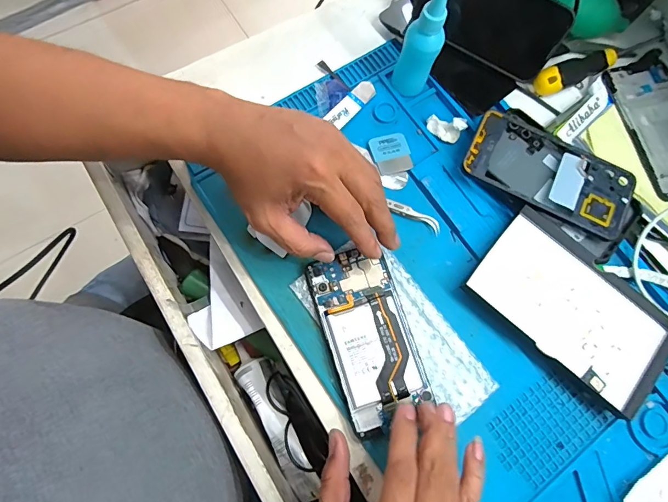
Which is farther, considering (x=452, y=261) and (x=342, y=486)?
(x=452, y=261)

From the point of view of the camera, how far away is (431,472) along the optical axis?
27.9cm

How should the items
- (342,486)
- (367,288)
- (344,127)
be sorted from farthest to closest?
(344,127) > (367,288) > (342,486)

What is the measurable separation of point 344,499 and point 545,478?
17.9cm

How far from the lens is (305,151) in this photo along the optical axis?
11.10 inches

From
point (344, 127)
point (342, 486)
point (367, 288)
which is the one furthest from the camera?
point (344, 127)

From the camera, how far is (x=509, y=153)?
406mm

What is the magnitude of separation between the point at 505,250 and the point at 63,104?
0.38 metres

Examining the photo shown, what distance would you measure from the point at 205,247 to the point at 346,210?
0.661 feet

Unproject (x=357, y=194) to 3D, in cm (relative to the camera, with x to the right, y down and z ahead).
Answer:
(1.8, -4.3, 30.6)

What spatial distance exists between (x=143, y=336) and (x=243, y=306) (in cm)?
9.3

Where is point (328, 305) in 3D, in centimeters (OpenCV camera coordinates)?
(-0.5, 4.8, 35.6)

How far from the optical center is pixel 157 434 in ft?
0.96

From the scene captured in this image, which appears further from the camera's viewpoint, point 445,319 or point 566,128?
point 566,128

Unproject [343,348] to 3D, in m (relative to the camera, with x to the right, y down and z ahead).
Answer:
(0.008, 0.084, 0.346)

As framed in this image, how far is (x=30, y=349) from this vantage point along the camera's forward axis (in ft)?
0.82

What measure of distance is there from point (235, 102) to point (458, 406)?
312 millimetres

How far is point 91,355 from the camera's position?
11.45 inches

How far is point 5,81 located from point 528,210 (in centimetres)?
43.1

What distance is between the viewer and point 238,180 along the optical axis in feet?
0.99

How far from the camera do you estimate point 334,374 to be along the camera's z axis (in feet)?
1.14

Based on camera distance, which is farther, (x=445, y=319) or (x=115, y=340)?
(x=445, y=319)

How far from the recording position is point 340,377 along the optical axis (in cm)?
34.4
